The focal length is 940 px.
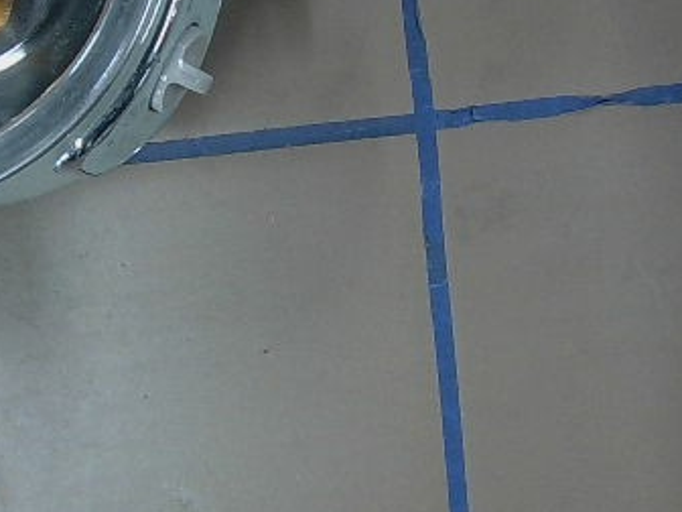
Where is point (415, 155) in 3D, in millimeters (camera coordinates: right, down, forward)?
(38, -51, 475)

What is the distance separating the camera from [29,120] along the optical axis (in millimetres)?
349

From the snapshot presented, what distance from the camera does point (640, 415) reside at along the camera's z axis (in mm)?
499

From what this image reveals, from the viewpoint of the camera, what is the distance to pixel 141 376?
489 millimetres

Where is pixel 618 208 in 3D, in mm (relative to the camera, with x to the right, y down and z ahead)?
(142, -25, 482)

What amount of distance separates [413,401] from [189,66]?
0.717ft

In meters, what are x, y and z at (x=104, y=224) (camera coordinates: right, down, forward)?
(-0.121, -0.016, 0.476)

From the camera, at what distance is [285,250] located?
18.92 inches

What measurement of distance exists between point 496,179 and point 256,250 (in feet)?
0.418

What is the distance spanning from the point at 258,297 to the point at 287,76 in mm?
114

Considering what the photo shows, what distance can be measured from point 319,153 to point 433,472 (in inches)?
7.02

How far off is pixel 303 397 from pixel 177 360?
0.068m

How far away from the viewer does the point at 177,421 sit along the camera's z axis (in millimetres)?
493

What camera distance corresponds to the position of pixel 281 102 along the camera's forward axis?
0.470 metres

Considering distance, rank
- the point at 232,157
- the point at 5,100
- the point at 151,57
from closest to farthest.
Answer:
the point at 151,57, the point at 5,100, the point at 232,157

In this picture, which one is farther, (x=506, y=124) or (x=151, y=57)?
(x=506, y=124)

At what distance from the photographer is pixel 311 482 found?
500mm

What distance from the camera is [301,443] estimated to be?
496 mm

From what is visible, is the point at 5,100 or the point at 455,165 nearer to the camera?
the point at 5,100

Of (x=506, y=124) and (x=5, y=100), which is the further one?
(x=506, y=124)

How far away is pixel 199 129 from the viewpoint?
470 mm

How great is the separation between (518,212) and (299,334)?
0.423 feet

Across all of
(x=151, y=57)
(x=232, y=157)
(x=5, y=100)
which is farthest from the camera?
(x=232, y=157)
